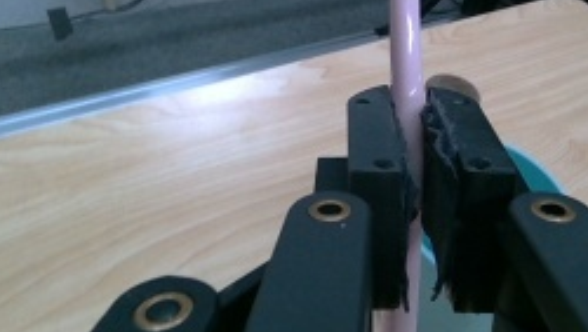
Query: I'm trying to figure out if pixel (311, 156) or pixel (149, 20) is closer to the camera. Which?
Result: pixel (311, 156)
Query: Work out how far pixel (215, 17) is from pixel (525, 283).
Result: 61.4 inches
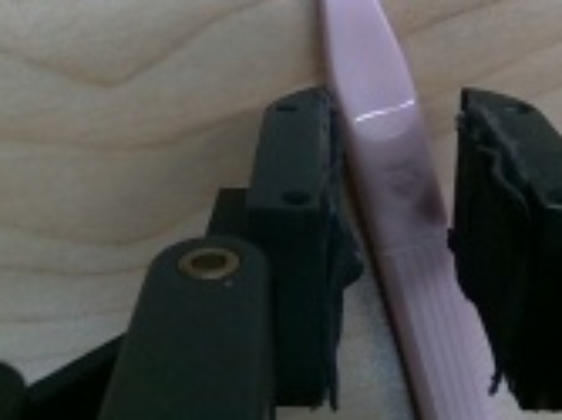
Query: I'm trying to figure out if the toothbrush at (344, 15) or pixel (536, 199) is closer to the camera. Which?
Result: pixel (536, 199)
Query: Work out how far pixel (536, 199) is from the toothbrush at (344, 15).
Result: 1.8 inches
